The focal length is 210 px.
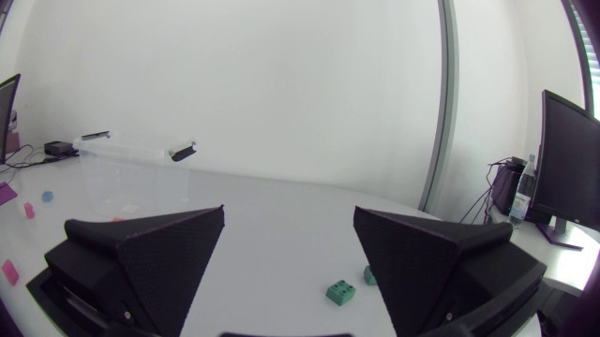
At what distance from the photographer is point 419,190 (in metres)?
0.875

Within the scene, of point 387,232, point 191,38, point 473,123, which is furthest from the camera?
point 473,123

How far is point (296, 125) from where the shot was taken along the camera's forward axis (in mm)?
780

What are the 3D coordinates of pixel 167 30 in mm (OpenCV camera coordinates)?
(-515, -529, 657)

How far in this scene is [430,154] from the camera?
0.841m

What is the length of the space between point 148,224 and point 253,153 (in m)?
0.745

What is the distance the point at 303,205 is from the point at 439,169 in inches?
18.57

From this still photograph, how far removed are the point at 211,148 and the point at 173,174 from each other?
1.342ft

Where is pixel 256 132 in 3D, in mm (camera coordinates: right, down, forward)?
(-129, -93, 776)

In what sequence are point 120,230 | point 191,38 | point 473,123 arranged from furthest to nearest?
point 473,123 > point 191,38 > point 120,230

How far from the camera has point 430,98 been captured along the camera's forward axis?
2.575 ft

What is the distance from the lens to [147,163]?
308mm

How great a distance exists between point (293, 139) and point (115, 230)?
755 millimetres

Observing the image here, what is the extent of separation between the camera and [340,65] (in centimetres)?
73.9

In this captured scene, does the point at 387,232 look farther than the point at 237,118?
No

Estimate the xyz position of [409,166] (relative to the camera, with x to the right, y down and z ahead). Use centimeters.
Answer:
(52.2, 3.7, 84.5)

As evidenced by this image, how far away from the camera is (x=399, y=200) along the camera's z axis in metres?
0.878

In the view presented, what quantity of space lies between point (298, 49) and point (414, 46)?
52.3 cm

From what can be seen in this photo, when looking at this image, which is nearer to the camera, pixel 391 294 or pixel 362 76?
pixel 391 294

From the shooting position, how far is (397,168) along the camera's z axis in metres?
0.844

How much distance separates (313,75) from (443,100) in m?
0.481

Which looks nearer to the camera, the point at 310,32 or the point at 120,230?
the point at 120,230

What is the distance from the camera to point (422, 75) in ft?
2.493
